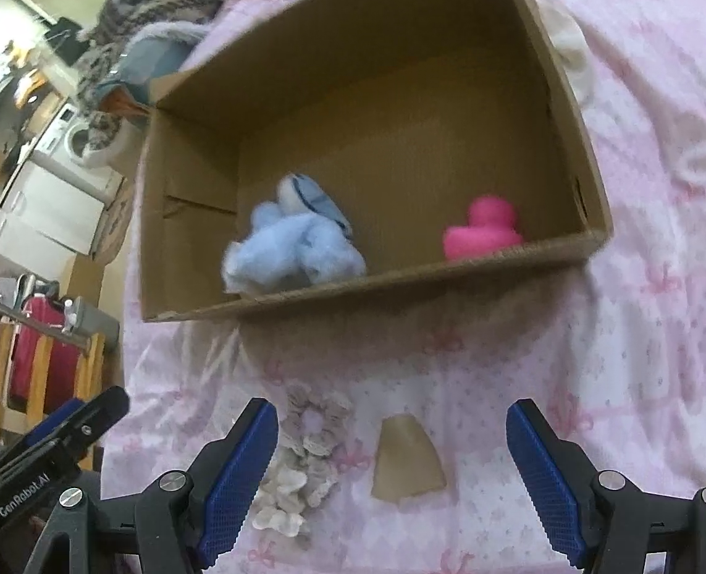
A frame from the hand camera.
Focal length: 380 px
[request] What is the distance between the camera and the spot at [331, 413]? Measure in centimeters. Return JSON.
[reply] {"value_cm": 23.3}
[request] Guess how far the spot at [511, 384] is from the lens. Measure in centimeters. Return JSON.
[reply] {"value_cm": 17.8}
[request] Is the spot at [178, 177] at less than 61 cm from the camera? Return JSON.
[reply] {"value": true}
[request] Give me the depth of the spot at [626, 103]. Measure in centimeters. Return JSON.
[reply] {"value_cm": 21.2}
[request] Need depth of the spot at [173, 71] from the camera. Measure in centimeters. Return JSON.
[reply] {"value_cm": 57.2}
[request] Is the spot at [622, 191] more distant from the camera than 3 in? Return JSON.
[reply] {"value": true}
